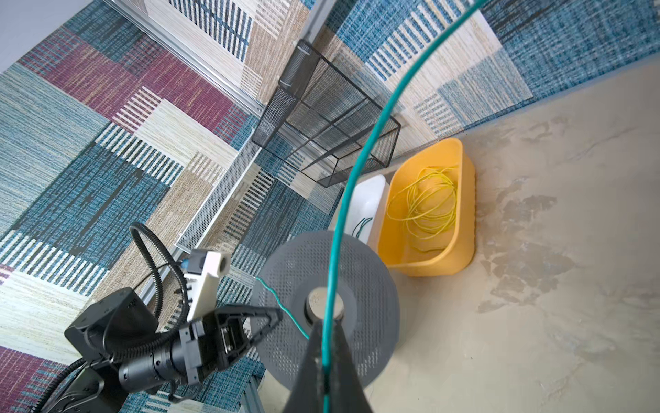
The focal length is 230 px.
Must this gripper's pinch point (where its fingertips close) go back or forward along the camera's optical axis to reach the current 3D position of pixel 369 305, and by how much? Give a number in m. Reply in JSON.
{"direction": "forward", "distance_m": 0.212}

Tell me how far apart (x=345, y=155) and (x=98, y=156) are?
72.4 cm

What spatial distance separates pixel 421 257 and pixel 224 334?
1.122 ft

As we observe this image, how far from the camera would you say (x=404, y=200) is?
1.707 ft

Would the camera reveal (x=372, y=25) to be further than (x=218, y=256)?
Yes

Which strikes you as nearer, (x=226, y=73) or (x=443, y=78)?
(x=443, y=78)

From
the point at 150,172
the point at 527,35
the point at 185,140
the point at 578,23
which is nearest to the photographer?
the point at 578,23

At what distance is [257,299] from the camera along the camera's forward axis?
0.323m

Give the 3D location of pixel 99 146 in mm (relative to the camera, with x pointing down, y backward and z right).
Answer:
(-150, -641, -628)

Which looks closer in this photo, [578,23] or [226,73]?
[578,23]

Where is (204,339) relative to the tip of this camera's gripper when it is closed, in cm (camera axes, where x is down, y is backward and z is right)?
(9.9, -17.8, -14.3)

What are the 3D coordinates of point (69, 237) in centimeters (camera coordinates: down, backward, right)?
(8.2, -59.4, -66.0)

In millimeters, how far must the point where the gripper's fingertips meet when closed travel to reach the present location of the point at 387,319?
245

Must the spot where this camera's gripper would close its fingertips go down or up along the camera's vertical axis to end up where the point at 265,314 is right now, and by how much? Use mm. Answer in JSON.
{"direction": "down", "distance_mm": 83}

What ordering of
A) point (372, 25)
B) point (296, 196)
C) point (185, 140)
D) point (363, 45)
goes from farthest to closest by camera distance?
point (296, 196)
point (185, 140)
point (363, 45)
point (372, 25)

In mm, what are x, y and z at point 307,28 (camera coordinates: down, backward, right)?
(-328, -463, -38)

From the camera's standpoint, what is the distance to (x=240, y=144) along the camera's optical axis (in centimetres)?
82.2

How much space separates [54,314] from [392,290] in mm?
810

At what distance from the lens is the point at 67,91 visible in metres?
0.623

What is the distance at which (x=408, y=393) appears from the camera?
33.2cm

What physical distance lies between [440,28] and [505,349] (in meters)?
0.471

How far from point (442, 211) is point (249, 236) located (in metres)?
0.611

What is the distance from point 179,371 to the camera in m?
0.279

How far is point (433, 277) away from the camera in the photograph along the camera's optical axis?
394 millimetres

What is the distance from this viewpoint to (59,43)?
0.627m

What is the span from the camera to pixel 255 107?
0.834 m

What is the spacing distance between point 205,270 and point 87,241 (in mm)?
556
